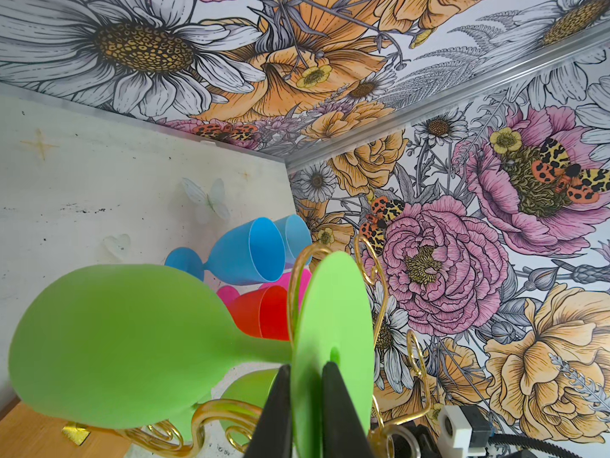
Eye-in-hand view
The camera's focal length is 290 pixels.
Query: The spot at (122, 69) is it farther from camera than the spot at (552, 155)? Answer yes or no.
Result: No
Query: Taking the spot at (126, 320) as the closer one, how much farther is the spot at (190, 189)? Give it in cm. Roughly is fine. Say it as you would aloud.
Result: Thirty-seven centimetres
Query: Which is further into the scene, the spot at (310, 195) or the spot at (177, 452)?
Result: The spot at (310, 195)
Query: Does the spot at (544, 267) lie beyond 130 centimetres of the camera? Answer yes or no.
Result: No
